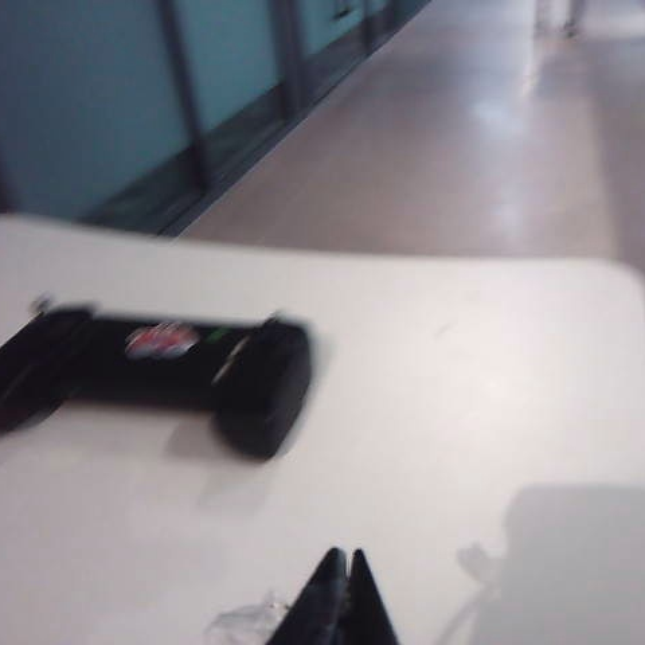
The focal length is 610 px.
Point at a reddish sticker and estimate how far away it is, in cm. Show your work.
Position in the image: (168, 339)
Edges: (126, 340), (198, 340)
Size in pixels = 198 - 126 = 72 px
Physical size ≈ 5.2 cm
Depth = focal length * physical size / size in pixels = 610 * 5.2 / 72 = 44.1 cm
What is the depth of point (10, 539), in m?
0.343
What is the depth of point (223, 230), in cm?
228.3
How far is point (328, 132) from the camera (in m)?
3.183
